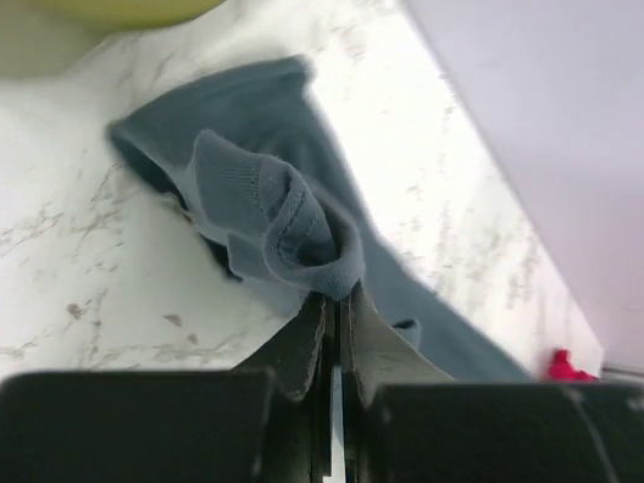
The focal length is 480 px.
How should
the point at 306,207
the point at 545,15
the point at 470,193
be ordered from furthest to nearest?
the point at 470,193 → the point at 545,15 → the point at 306,207

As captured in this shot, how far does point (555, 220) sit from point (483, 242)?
0.463 feet

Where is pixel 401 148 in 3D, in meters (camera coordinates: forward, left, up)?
(0.490, -0.083, 0.097)

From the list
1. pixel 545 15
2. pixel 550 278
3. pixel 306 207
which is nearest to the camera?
pixel 306 207

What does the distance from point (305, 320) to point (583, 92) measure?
49.4cm

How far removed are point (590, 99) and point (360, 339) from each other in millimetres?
502

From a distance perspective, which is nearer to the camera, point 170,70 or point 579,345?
point 170,70

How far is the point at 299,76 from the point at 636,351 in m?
0.794

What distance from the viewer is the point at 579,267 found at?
2.330 feet

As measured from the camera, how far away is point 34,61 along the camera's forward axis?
0.777 feet

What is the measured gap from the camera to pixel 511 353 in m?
0.632

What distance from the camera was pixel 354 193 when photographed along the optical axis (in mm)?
425

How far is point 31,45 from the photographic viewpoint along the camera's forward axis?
0.210m

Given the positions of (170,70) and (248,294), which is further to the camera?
(248,294)

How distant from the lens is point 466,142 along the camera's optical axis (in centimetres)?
57.1

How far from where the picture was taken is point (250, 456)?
0.036m

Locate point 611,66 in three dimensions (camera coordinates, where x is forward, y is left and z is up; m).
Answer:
(0.442, -0.281, 0.170)

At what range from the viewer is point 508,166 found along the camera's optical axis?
61.4cm

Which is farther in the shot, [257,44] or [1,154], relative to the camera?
[257,44]

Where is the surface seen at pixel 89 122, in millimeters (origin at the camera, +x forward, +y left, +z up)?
(294, 141, 73)

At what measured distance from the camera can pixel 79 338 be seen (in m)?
0.289

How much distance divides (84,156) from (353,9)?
0.943ft

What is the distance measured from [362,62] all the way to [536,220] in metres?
0.373
